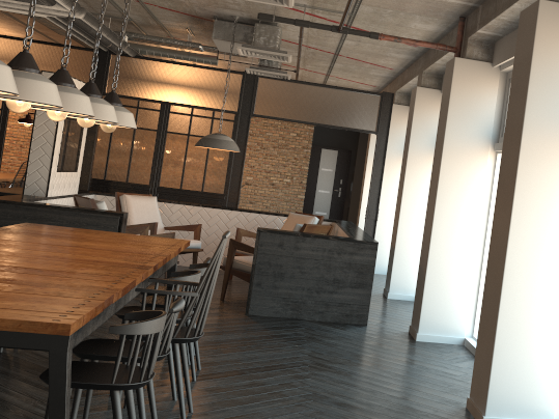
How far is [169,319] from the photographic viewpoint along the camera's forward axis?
430 cm

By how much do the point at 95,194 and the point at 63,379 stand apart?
8.71m

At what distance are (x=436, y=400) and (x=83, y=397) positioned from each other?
216 cm

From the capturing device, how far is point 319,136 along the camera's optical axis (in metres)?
20.1

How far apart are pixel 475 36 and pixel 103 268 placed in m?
4.41

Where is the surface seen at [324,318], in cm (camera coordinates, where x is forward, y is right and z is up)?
(860, 46, -106)

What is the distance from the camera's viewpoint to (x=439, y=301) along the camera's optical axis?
26.2 feet

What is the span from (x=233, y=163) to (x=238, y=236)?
6.24ft

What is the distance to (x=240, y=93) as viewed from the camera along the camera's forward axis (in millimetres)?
12681

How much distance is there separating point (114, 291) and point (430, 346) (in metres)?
4.33

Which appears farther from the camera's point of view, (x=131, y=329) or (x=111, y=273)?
(x=111, y=273)

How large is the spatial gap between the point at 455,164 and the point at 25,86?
467 centimetres

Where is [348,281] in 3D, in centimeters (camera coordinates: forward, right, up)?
(859, 69, -71)

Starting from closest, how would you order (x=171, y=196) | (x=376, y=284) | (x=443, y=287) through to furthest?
(x=443, y=287) < (x=376, y=284) < (x=171, y=196)

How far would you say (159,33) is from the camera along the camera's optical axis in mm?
12865

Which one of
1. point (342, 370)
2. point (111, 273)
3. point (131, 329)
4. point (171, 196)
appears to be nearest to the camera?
point (131, 329)

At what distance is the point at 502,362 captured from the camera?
5195 mm

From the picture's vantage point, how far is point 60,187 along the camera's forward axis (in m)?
10.2

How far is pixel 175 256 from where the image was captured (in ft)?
21.5

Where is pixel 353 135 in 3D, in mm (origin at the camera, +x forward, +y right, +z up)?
(20045, 1697, 1701)

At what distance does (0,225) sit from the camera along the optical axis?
8596mm

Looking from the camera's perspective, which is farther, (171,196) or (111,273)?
(171,196)

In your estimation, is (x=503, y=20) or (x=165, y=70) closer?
(x=503, y=20)
